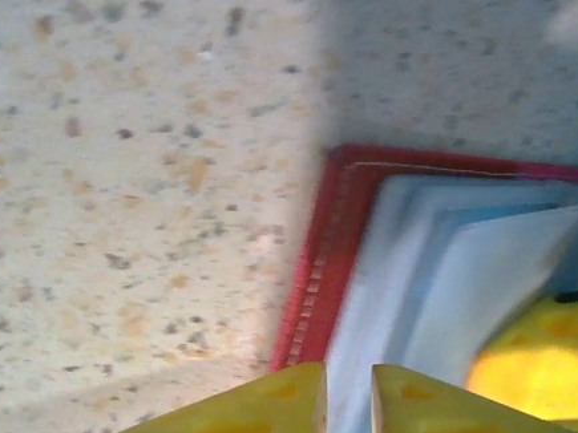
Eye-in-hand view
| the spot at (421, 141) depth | 0.108 meters. |
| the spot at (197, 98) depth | 0.080 meters. |
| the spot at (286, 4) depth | 0.081 meters. |
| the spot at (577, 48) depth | 0.122 meters. |
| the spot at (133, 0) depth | 0.070 meters. |
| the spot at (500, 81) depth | 0.113 meters. |
